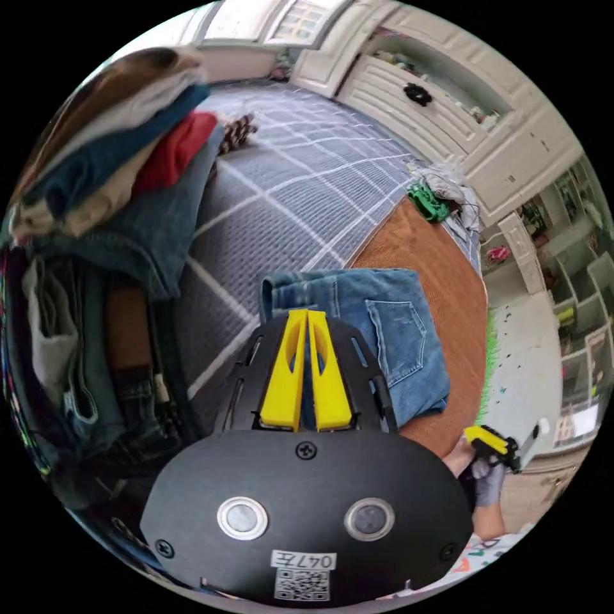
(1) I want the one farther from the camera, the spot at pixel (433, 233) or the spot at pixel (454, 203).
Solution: spot at pixel (454, 203)
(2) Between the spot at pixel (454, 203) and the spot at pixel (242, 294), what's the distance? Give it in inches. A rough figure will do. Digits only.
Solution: 62
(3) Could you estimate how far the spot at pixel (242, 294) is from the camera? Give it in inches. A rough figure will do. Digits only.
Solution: 13
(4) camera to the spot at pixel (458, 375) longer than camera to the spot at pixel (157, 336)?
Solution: yes
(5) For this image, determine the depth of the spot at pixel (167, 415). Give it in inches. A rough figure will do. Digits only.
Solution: 7
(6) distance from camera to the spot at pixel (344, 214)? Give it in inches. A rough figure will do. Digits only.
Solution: 20
